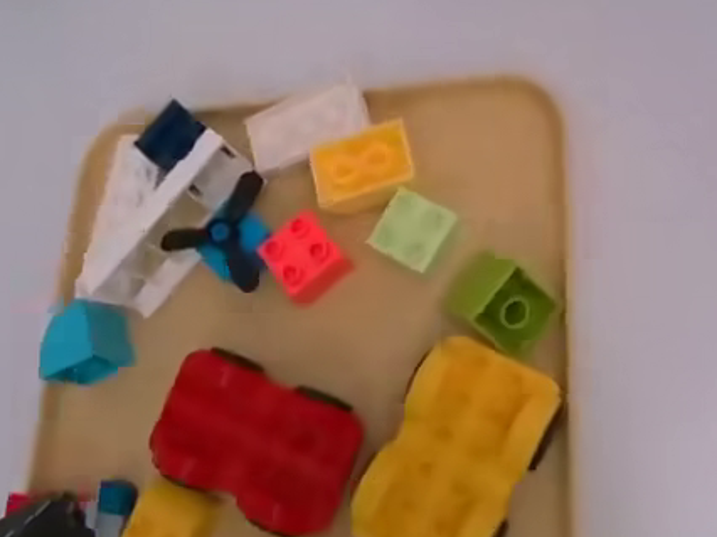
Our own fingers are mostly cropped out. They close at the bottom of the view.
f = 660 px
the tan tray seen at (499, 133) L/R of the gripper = right
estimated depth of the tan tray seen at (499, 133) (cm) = 32.0
